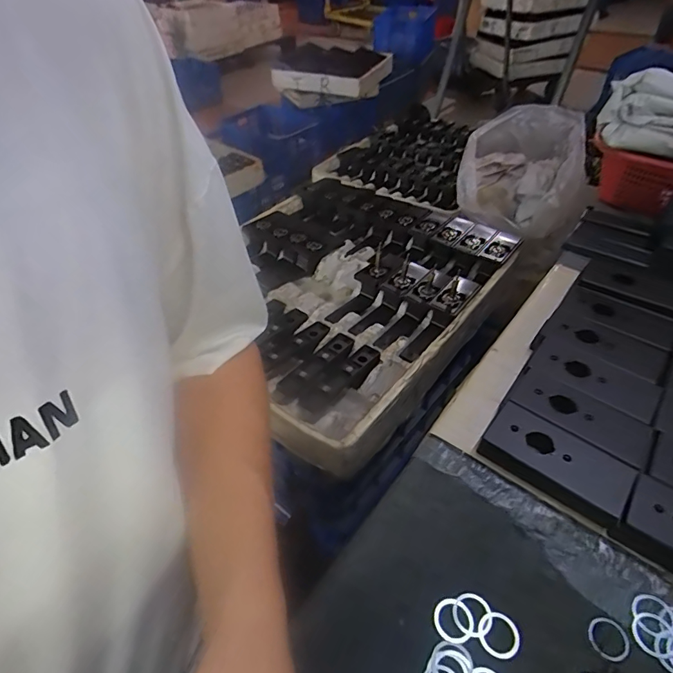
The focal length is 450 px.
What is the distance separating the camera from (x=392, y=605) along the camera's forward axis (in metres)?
0.307

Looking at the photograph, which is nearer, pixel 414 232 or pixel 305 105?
pixel 414 232

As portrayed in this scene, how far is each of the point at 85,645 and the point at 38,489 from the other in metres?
0.125

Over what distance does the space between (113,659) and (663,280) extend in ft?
2.076

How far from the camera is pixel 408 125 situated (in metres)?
1.583

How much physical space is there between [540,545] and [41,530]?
319mm

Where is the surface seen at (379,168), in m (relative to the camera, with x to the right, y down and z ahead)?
(0.133, -0.520, 1.408)

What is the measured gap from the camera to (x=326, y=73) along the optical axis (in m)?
2.419

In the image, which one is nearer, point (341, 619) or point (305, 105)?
point (341, 619)

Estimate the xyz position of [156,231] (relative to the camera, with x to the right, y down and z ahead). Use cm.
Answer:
(-10.1, -5.9, 25.4)

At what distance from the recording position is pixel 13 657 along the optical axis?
225 mm

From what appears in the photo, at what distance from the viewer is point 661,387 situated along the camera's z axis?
40.2cm

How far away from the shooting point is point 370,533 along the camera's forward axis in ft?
1.121

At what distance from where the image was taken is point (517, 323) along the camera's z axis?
1.611ft

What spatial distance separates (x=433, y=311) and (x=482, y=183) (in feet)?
1.938

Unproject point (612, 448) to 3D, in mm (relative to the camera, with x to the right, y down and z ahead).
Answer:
(217, 88, 357)

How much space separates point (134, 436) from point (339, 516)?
2.083 ft

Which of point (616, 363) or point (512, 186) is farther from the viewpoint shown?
point (512, 186)

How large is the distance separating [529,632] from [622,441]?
6.42 inches

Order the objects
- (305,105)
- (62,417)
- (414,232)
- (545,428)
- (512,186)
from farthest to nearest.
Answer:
1. (305,105)
2. (512,186)
3. (414,232)
4. (545,428)
5. (62,417)

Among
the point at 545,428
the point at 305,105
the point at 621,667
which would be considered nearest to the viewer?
the point at 621,667

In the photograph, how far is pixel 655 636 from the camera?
11.50 inches

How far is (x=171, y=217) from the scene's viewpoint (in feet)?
0.854
